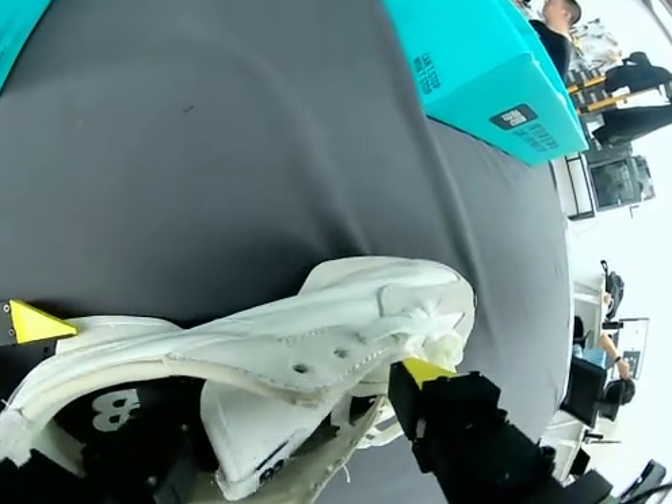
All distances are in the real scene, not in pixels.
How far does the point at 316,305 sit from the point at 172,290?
0.286ft

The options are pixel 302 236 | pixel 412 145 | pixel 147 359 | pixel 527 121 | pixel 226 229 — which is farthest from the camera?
pixel 527 121

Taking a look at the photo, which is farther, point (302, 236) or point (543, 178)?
point (543, 178)

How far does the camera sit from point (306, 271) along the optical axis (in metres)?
0.19

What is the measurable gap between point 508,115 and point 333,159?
239mm

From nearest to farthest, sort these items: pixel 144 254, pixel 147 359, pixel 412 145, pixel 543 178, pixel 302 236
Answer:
pixel 147 359
pixel 144 254
pixel 302 236
pixel 412 145
pixel 543 178

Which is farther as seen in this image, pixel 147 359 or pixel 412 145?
pixel 412 145

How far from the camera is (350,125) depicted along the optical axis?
0.713 ft

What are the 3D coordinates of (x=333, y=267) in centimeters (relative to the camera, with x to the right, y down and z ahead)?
(-0.1, 1.0, 18.5)

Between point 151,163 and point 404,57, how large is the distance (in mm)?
292

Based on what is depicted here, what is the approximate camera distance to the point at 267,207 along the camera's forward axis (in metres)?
0.18

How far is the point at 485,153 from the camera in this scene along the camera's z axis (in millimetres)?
342

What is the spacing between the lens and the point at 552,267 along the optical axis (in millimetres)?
473

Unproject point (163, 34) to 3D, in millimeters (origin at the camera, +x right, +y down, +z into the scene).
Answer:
(-129, -167, 138)

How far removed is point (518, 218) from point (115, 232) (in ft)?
1.58

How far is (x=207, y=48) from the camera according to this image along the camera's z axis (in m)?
0.16

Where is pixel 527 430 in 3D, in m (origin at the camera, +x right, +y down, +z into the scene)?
(0.404, 0.367, 0.402)

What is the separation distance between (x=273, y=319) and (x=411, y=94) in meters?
0.28

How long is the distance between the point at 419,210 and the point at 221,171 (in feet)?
0.56

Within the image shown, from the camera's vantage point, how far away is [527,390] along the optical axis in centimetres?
38.3

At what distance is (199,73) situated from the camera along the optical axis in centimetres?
15.5

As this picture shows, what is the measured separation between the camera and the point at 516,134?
1.046 feet
